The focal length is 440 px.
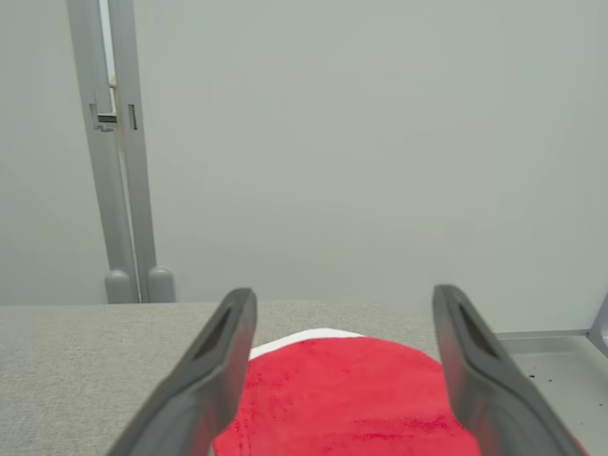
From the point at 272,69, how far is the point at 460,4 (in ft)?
0.920

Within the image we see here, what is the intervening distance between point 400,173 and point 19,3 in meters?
0.567

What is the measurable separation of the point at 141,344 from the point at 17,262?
17.91 inches

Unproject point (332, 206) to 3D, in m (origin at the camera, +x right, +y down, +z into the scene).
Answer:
(0.049, -0.034, 0.739)

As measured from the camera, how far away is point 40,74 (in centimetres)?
60.5

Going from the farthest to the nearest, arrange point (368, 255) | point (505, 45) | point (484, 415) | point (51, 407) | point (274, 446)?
point (368, 255) → point (505, 45) → point (51, 407) → point (274, 446) → point (484, 415)

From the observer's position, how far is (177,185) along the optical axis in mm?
695

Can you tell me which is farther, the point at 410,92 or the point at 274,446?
the point at 410,92

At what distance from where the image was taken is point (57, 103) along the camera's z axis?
623 millimetres

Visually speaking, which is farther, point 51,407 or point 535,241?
point 535,241

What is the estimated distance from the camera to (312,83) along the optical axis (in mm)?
658

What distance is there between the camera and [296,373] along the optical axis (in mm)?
258

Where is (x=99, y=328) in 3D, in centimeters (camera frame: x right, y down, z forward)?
(-18.4, 9.1, 39.9)

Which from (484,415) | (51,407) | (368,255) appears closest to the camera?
(484,415)

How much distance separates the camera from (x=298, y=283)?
2.603 feet

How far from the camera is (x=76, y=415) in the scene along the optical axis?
0.296m

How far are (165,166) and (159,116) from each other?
7.3 centimetres

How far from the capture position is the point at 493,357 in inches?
3.13

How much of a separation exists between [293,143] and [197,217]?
0.194 metres

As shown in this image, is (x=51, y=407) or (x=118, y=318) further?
(x=118, y=318)

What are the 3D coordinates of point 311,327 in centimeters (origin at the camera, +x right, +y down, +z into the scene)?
(0.7, 9.6, 42.0)

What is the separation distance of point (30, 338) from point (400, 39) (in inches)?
23.00

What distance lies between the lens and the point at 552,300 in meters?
0.887
